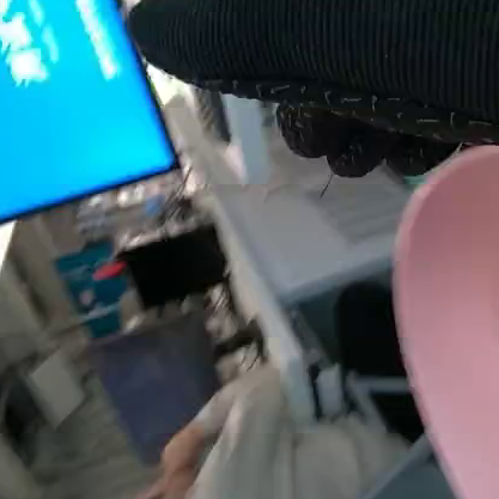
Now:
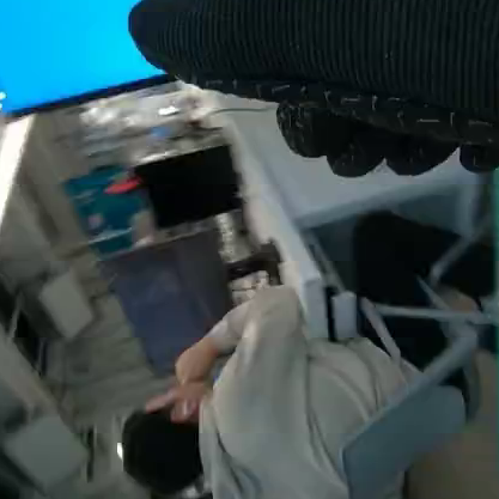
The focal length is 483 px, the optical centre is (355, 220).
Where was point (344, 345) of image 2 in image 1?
[330, 422]
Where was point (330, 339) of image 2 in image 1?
[317, 416]
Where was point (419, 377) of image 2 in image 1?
[406, 452]
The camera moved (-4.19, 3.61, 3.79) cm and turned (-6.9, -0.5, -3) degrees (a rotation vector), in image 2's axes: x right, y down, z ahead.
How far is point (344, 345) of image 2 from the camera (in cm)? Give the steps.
In image 1: (330, 422)
Lens distortion: small
With the camera's turn undone = (330, 422) rotated by (6.9, 0.5, 3) degrees = (327, 355)
Disparity in x = 327 - 344 = -17 px
Pixels from centre = 327 - 355 = -28 px
Depth = (focal length × move right - pixels from centre × move ahead) / disparity = (483 × (-4.19) - (-28) × 3.79) / (-17) = (-2023.77 - (-106.12)) / (-17) = -1917.65 / (-17) = 112.8 cm
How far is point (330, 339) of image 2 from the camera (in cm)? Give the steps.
In image 1: (317, 416)
Lens distortion: small
With the camera's turn undone = (317, 416) rotated by (6.9, 0.5, 3) degrees = (314, 349)
Disparity in x = 314 - 330 = -16 px
Pixels from centre = 314 - 355 = -41 px
Depth = (focal length × move right - pixels from centre × move ahead) / disparity = (483 × (-4.19) - (-41) × 3.79) / (-16) = (-2023.77 - (-155.39)) / (-16) = -1868.38 / (-16) = 116.8 cm
